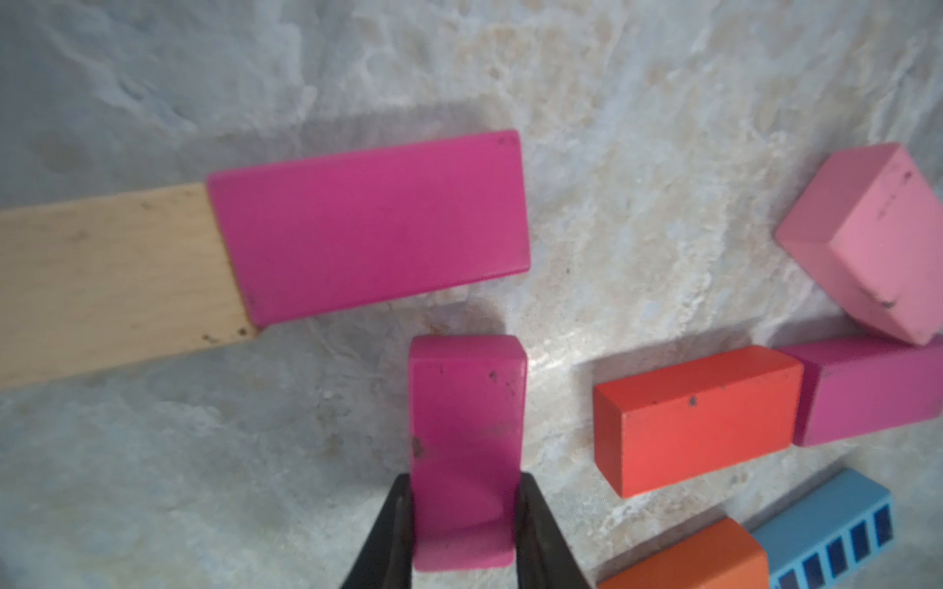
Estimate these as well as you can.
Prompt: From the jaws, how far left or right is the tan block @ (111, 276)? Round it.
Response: Just about 7 cm to the left.

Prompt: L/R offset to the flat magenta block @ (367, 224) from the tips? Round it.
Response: Looks like 2 cm to the left.

